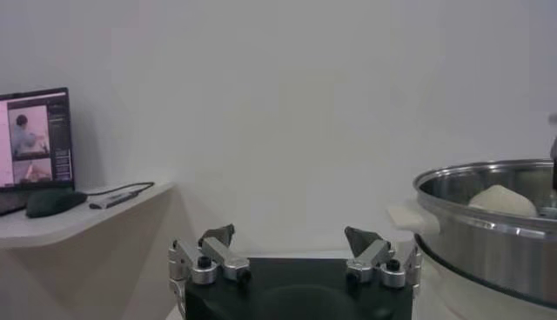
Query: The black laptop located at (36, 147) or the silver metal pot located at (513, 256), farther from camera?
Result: The black laptop
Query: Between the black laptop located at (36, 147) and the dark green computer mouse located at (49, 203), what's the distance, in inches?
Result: 12.1 inches
